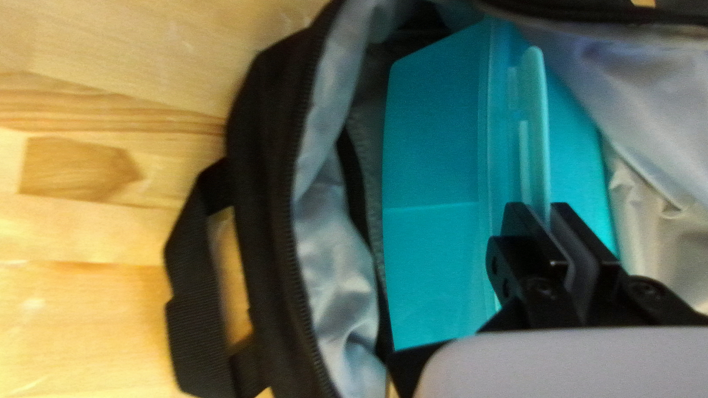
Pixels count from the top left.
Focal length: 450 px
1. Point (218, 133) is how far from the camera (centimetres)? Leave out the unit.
24.9
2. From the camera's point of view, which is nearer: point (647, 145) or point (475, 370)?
point (475, 370)
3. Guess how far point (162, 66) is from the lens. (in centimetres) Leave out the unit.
23.7
